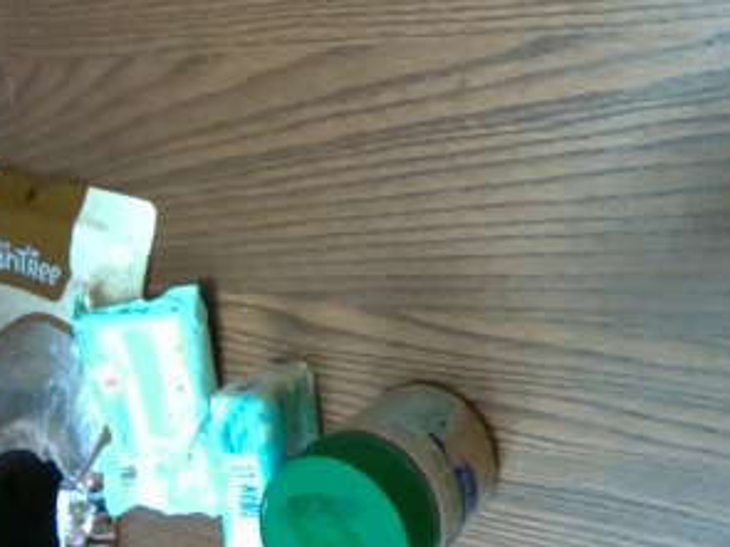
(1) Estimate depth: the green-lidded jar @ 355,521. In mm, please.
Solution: About 301 mm
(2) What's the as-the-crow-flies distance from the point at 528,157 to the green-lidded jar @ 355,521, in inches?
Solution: About 6.1 in
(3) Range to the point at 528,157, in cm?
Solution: About 32.4 cm
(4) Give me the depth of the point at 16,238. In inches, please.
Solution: About 18.2 in
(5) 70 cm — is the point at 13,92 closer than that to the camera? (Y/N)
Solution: Y
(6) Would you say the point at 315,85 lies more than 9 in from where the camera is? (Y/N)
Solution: Y
